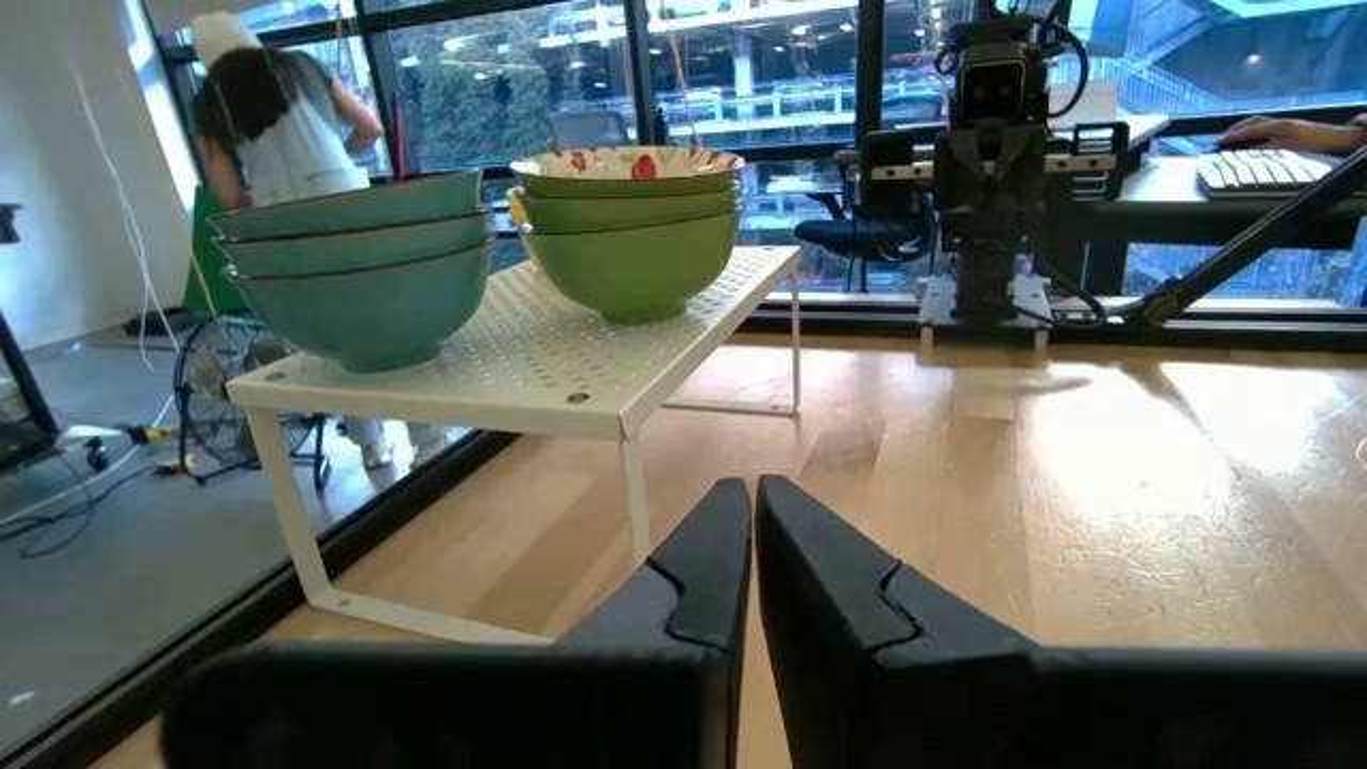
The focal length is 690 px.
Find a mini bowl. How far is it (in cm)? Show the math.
Pixel: (633, 270)
Endpoints: (548, 276), (725, 264)
Size in the image = sqrt((725 - 548)^2 + (276 - 264)^2) = 177 px
Physical size: about 9.3 cm
Depth = focal length * physical size / size in the image = 690 * 9.3 / 177 = 36.3 cm
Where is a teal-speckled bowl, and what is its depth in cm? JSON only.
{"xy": [302, 255], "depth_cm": 27.6}
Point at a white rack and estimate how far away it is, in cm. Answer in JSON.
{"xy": [543, 372], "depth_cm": 31.4}
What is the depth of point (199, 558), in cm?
208.9
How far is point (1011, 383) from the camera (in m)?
0.63
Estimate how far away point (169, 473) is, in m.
2.69
